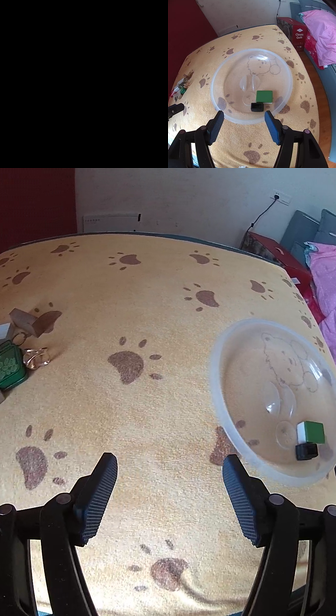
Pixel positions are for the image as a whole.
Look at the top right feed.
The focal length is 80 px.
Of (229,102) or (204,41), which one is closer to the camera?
(229,102)

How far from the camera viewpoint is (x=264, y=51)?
0.775ft

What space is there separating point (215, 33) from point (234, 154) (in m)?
1.767

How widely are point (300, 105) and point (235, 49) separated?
1.060ft

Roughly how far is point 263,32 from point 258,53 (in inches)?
7.79

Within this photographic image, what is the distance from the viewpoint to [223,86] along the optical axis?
0.245 metres

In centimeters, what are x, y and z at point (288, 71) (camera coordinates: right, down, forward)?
(9.1, -3.2, 18.1)

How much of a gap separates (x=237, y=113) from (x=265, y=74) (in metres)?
0.137

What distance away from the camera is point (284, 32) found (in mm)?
1062

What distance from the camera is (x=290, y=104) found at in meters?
0.178

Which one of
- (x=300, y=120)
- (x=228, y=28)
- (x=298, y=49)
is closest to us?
(x=300, y=120)

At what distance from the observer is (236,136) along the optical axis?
0.165 meters

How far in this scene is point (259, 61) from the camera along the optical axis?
0.260m

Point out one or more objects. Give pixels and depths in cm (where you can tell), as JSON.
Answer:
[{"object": "green-and-white block", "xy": [264, 96], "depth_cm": 18.1}, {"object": "pink quilt", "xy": [328, 38]}, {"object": "clear plastic bowl", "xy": [217, 80]}, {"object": "red box", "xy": [297, 37], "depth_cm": 91.1}, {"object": "small black box", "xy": [257, 107], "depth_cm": 17.3}]

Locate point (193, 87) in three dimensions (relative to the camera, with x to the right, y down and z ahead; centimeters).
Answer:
(-26.2, 1.0, 28.7)

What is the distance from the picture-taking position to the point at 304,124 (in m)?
0.144

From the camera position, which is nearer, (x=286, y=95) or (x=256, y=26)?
(x=286, y=95)

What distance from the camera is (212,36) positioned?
1.132m
